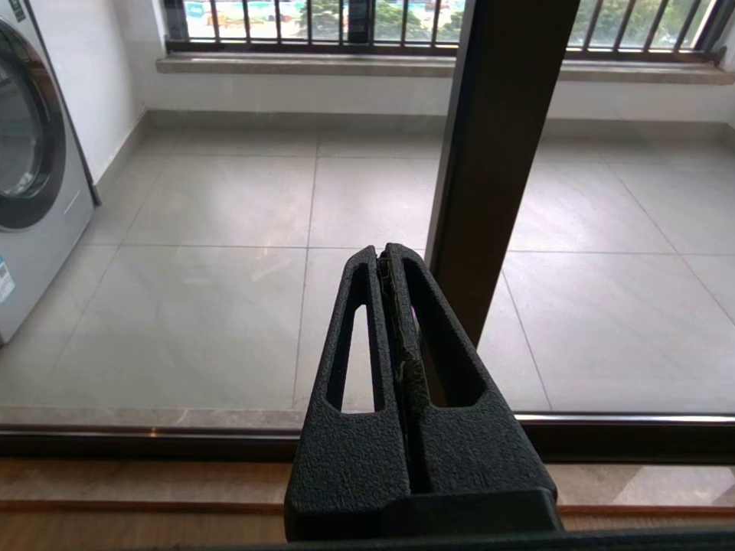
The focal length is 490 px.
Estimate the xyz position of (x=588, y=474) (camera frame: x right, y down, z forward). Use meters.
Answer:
(0.473, 0.432, 1.090)

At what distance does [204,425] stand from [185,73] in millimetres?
1501

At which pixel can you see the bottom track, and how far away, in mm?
(654, 437), 1085 mm

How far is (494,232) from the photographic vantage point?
0.635 metres

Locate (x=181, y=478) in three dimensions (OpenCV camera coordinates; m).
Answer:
(-0.382, 0.412, 0.977)

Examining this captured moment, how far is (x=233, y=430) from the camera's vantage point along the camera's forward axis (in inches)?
41.25

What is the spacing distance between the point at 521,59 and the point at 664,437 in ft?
3.124

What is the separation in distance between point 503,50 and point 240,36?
5.818 ft

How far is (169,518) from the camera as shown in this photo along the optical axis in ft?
3.069

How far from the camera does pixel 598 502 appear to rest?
1.064 metres

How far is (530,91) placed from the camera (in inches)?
20.32

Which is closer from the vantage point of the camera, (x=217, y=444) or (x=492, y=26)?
(x=492, y=26)

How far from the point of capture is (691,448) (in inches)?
44.37

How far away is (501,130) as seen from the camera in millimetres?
544

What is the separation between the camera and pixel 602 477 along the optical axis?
1096mm

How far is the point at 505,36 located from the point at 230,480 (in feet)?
3.007

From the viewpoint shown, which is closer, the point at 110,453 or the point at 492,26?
the point at 492,26
